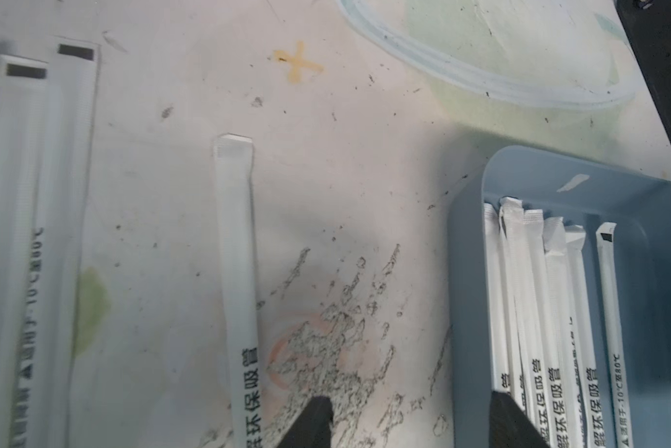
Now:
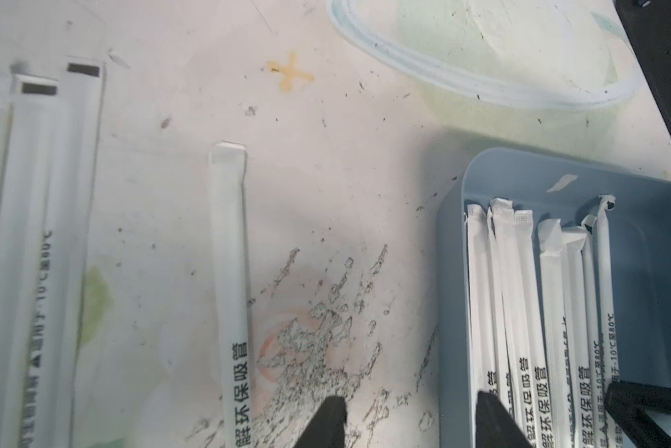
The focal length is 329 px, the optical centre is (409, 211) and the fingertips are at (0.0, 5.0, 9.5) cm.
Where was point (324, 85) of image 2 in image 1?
[333, 77]
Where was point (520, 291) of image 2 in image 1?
[532, 291]
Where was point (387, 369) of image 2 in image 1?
[401, 372]
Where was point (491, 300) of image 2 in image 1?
[503, 300]
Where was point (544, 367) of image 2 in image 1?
[558, 368]
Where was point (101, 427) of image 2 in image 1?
[100, 442]
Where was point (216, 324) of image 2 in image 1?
[224, 328]
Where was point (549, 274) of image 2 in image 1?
[555, 273]
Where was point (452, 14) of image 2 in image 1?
[461, 9]
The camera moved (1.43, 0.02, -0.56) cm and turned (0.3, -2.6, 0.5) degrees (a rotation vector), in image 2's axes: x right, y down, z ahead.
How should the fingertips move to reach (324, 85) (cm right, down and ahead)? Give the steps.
Same point in image 1: (333, 77)
Lens distortion: small
With the camera's turn undone = (333, 77) rotated by (-0.3, 2.6, -0.5) degrees = (348, 81)
Parallax in x = 348 − 324 = 24 px
Pixels from centre = 348 − 409 = -61 px
Depth = (focal length × move right − pixels from centre × move ahead) / parallax = (329 × 1.43 − (-61) × (-0.56)) / 24 = (470.47 − 34.16) / 24 = 436.31 / 24 = 18.2 cm
Right of the camera ≈ -4.7 cm
Down from the camera ≈ -6.5 cm
Offset = (right, down, depth) − fingertips = (-4.7, -6.5, 18.2) − (0.0, 5.0, 9.5) = (-4.7, -11.5, 8.7) cm
Between the fingers? no
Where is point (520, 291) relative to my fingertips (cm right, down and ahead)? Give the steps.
Same point in image 1: (532, 291)
Lens distortion: small
With the camera's turn undone = (532, 291) rotated by (-0.3, 2.6, -0.5) degrees = (550, 293)
Parallax in x = 550 − 520 = 30 px
Pixels from centre = 550 − 409 = 141 px
Depth = (focal length × move right − pixels from centre × move ahead) / parallax = (329 × 1.43 − 141 × (-0.56)) / 30 = (470.47 − (-78.96)) / 30 = 549.43 / 30 = 18.3 cm
Right of the camera ≈ 6.2 cm
Down from the camera ≈ 4.1 cm
Offset = (right, down, depth) − fingertips = (6.2, 4.1, 18.3) − (0.0, 5.0, 9.5) = (6.2, -0.9, 8.8) cm
Between the fingers? no
